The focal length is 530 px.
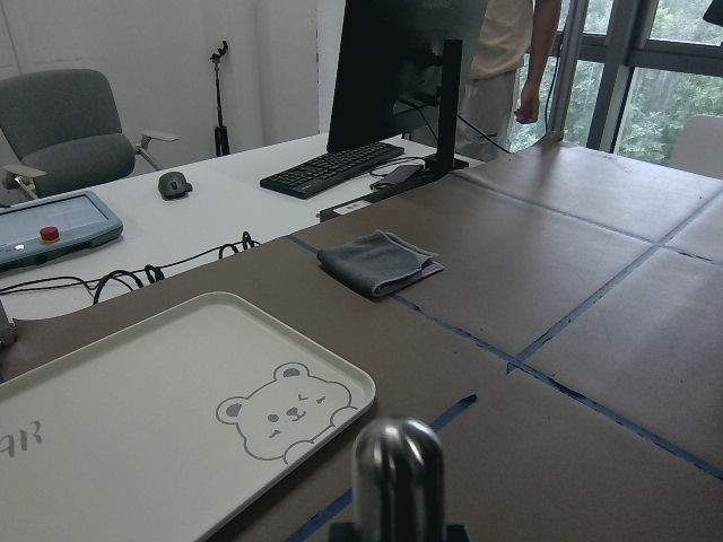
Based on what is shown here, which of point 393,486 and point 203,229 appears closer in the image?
point 393,486

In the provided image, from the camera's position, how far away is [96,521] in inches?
14.87

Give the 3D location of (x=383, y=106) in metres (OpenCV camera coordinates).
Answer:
(0.044, -0.344, 1.078)

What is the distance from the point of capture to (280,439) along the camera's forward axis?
1.468 ft

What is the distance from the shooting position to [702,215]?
2.928 feet

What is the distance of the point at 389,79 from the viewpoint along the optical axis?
1.050m

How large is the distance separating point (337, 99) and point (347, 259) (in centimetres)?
40.0

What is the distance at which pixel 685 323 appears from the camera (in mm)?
609

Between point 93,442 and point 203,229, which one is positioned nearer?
point 93,442

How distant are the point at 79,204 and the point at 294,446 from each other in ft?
2.860

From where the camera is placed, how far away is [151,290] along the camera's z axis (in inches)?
25.85

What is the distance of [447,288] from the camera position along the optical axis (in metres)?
0.669

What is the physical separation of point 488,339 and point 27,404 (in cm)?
45.8

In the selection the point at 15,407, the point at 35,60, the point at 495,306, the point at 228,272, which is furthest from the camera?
the point at 35,60

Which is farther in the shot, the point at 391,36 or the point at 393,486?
the point at 391,36

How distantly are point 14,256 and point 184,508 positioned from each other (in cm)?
70.5

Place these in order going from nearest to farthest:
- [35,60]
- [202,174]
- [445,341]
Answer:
[445,341] < [202,174] < [35,60]

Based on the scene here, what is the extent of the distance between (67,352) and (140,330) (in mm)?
74

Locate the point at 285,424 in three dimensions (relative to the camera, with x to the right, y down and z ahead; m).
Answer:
(-0.068, 0.132, 0.463)

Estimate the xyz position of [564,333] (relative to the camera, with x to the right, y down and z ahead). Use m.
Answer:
(0.227, 0.067, 0.590)

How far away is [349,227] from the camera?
2.715ft

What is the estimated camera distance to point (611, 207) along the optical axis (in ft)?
3.003

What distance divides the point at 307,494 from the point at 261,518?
0.127 feet
